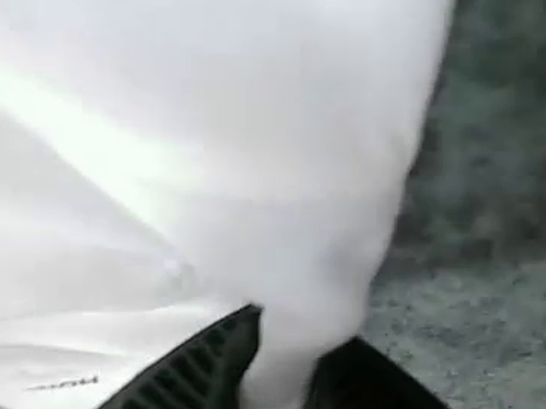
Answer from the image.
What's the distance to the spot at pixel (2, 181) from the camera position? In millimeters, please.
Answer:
Its depth is about 105 millimeters.
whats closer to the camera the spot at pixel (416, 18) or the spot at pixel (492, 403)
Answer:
The nearer one is the spot at pixel (416, 18).
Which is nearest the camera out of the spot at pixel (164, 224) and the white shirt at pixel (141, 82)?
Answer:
That would be the white shirt at pixel (141, 82).
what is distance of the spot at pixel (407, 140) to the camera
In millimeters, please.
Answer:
Maybe 89 millimeters.
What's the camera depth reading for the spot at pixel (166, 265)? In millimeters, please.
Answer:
That's 117 millimeters.
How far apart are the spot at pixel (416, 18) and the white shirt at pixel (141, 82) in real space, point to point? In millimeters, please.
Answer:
That's roughly 34 millimeters.
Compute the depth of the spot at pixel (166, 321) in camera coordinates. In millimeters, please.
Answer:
I'd say 130 millimeters.
